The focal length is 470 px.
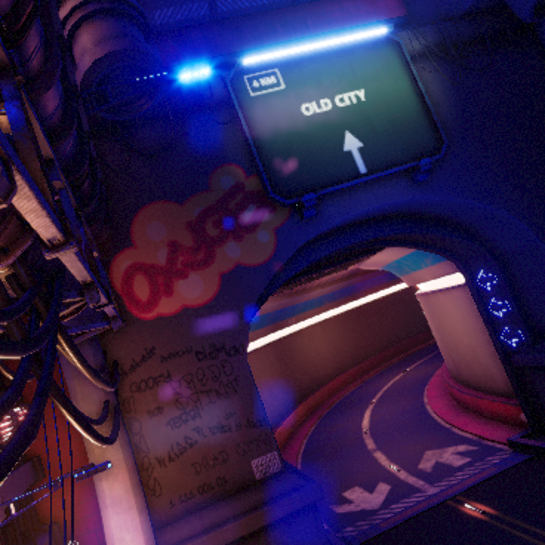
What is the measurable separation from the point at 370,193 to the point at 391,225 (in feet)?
11.1

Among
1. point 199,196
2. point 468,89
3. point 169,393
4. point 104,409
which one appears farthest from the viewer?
point 468,89

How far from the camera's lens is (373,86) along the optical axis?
18.9 metres

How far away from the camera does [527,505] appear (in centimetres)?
1822

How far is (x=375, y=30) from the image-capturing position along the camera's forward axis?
18.7m

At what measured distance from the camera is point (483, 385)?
1124 inches

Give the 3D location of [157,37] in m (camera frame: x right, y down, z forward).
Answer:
(-5.02, -10.20, 20.00)

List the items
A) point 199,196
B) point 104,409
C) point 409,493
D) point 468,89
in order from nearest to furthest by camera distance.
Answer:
1. point 104,409
2. point 199,196
3. point 468,89
4. point 409,493

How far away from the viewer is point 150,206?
16436mm

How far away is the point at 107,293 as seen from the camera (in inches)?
387

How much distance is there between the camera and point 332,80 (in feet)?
60.7

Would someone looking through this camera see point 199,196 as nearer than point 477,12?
Yes

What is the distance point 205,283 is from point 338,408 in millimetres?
32163

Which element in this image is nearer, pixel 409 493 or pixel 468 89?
pixel 468 89

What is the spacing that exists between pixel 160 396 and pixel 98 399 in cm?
245

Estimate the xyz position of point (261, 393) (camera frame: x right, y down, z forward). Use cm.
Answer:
(-104, 991, 3936)

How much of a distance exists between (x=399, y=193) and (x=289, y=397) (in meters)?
30.0

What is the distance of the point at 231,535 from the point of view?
1440 cm

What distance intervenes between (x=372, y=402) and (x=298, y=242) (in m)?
28.6

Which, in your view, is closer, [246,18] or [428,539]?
[428,539]

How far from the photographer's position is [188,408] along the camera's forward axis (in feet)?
50.8

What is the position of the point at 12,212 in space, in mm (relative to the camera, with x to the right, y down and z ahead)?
(-2677, -620, 4667)

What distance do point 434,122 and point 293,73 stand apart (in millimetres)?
5923
